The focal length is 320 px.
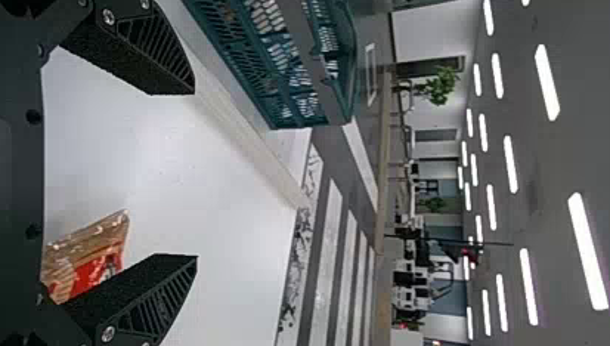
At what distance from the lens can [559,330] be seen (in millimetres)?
4244

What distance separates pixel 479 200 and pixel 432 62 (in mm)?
4506

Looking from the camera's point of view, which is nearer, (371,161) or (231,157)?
(231,157)

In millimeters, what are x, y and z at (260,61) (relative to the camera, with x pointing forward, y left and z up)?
(518, 71, 180)

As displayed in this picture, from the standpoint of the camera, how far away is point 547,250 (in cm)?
466.9

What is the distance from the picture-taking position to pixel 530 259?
5.381 meters

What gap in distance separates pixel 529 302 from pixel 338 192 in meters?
4.130

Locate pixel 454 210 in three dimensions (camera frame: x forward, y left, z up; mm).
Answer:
(12868, -6067, -1533)

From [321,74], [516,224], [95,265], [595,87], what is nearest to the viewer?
[95,265]

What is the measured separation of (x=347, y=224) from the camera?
4415 millimetres

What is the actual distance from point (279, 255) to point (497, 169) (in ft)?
27.938

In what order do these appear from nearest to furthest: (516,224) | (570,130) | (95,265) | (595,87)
1. (95,265)
2. (595,87)
3. (570,130)
4. (516,224)

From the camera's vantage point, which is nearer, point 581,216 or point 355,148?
point 581,216

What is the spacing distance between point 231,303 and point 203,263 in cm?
10.1

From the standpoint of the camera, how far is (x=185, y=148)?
0.419 m

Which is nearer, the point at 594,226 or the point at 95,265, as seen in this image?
the point at 95,265

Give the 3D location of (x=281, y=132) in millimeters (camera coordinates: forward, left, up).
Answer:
(687, 50, 87)

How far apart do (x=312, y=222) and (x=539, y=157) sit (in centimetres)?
412.6

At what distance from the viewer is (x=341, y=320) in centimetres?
403.4

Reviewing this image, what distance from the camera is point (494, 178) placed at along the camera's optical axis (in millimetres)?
7933

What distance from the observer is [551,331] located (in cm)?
451.9

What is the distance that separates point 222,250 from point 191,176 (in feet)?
0.419

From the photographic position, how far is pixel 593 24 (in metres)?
3.391
